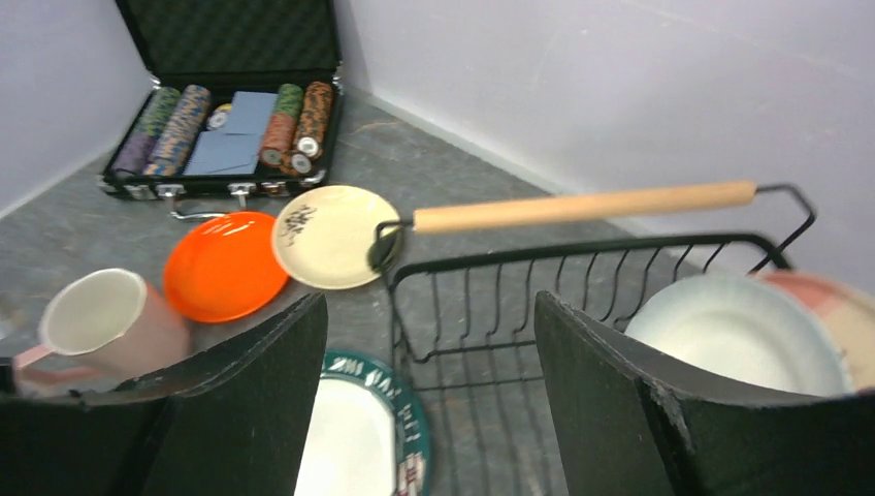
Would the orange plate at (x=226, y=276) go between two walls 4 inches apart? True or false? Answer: false
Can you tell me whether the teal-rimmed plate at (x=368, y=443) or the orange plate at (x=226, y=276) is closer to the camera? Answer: The teal-rimmed plate is the nearer one.
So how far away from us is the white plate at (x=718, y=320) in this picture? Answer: Close to 14 inches.
